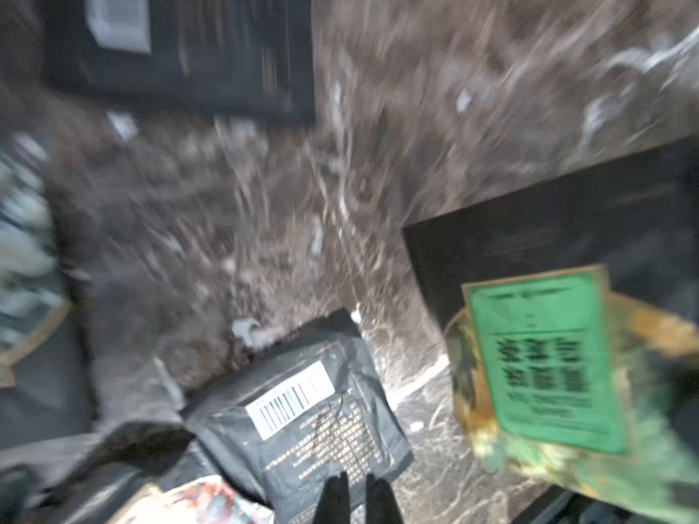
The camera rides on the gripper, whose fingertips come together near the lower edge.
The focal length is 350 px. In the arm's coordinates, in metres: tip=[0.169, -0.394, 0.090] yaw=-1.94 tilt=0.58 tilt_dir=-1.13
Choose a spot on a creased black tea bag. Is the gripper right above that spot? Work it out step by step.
Creased black tea bag: at (305, 421)
Going straight down, the gripper lands at: (305, 407)
Error right in the image ~ 0.000 m
Error up in the image ~ -0.006 m
Image right, in the arm's axes = (cos(yaw), sin(yaw)) = (cos(-1.94), sin(-1.94)) = (-0.361, -0.933)
Image up, in the arm's axes = (-sin(yaw), cos(yaw)) = (0.933, -0.361)
Move = error right * image right + error up * image up = 0.000 * (-0.361, -0.933) + (-0.006) * (0.933, -0.361) = (-0.006, 0.002) m
Target = tip + move = (0.169, -0.394) + (-0.006, 0.002) = (0.163, -0.392) m
Length of the move = sqrt((-0.006)**2 + 0.002**2) = 0.006 m
Lined up (within 0.02 m)? 0.006 < 0.02, so yes
